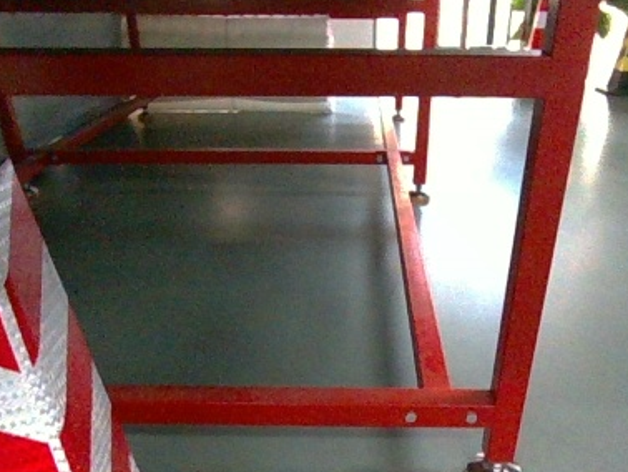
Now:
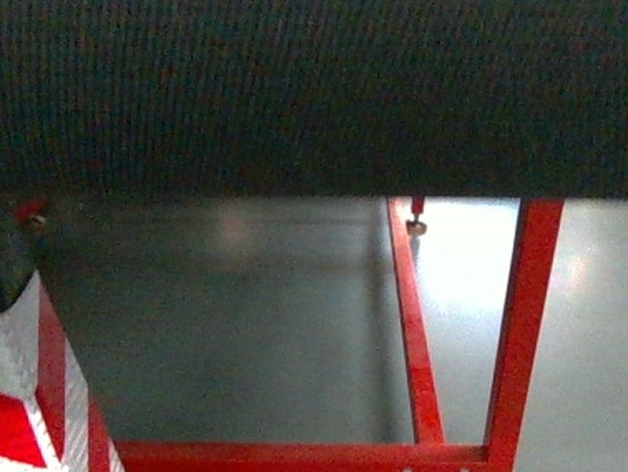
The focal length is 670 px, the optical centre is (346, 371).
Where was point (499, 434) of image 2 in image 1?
[508, 378]
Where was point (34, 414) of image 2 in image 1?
[4, 307]
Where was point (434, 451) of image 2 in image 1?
[439, 395]
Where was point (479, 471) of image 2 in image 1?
[487, 415]
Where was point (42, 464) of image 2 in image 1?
[13, 366]
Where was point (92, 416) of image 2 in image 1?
[72, 329]
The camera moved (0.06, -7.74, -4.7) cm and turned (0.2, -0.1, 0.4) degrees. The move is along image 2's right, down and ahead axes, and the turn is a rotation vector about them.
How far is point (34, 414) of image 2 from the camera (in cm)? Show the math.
In image 1: (4, 307)
Lens distortion: small
Corrected for the turn = (4, 307) rotated by (-0.2, 0.1, -0.4) degrees = (5, 312)
Disparity in y = 312 - 414 = -102 px
Pixels from centre = 312 - 371 = -59 px
Depth = (focal length · move down - pixels from centre · move ahead) / disparity = (670 · (-7.74) - (-59) · (-4.7)) / (-102) = (-5185.8 - 277.3) / (-102) = -5463.1 / (-102) = 53.6 cm
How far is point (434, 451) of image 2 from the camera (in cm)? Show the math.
In image 1: (439, 395)
Lens distortion: small
Corrected for the turn = (439, 395) rotated by (-0.2, 0.1, -0.4) degrees = (440, 397)
Disparity in y = 397 - 451 = -54 px
Pixels from centre = 397 - 371 = 26 px
Depth = (focal length · move down - pixels from centre · move ahead) / disparity = (670 · (-7.74) - 26 · (-4.7)) / (-54) = (-5185.8 - (-122.2)) / (-54) = -5063.6 / (-54) = 93.8 cm
